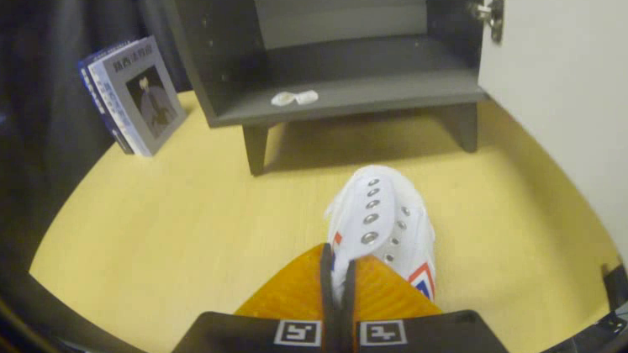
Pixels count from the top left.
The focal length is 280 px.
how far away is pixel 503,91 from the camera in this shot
approx. 0.233 meters
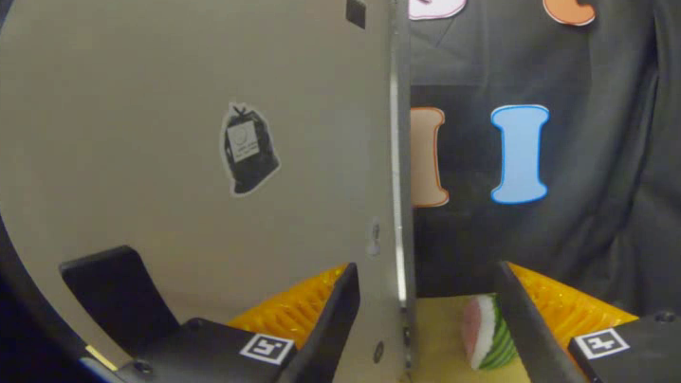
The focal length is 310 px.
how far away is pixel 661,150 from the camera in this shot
approx. 0.490 meters
